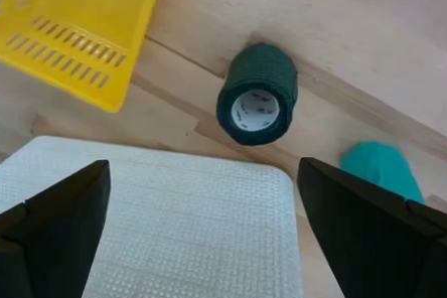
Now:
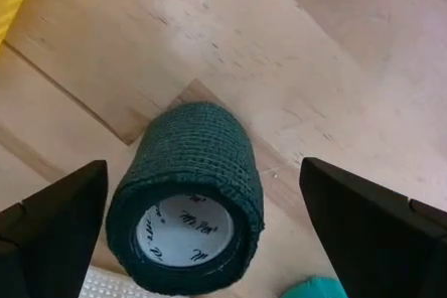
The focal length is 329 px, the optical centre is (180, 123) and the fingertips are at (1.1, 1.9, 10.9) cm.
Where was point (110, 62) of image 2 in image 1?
[202, 33]
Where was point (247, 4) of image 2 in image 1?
out of view
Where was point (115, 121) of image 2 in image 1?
[212, 66]
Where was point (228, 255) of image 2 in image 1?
[277, 121]
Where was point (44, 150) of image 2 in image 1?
[177, 93]
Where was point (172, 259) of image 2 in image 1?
[251, 128]
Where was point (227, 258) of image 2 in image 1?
[277, 123]
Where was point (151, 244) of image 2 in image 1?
[240, 122]
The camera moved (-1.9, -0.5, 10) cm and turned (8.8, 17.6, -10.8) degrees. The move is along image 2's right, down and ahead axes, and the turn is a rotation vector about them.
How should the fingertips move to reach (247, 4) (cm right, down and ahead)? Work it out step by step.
Same point in image 1: out of view, so can't triangulate
Estimated depth: about 11.6 cm
Right of the camera = (x - centre x) * depth / focal length = (247 - 180) * 11.6 / 329 = 2.4 cm
Down from the camera = (y - centre y) * depth / focal length = (4 - 123) * 11.6 / 329 = -4.2 cm
Offset = (right, down, depth) - fingertips = (2.4, -4.2, 11.6) - (1.1, 1.9, 10.9) = (1.3, -6.1, 0.7) cm
Would closing now pinch that exact spot? no
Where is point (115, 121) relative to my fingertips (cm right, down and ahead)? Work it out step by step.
Same point in image 1: (212, 66)
Lens distortion: small
Without the rotation = (212, 66) rotated by (-8.8, -17.6, 10.8) degrees = (116, 114)
Disparity in y = 114 - 121 = -7 px, too small to triangulate
Estimated depth: about 14.1 cm
Right of the camera = (x - centre x) * depth / focal length = (115 - 180) * 14.1 / 329 = -2.8 cm
Down from the camera = (y - centre y) * depth / focal length = (121 - 123) * 14.1 / 329 = -0.1 cm
Offset = (right, down, depth) - fingertips = (-2.8, -0.1, 14.1) - (1.1, 1.9, 10.9) = (-3.9, -2.0, 3.2) cm
Would closing now pinch that exact spot? no
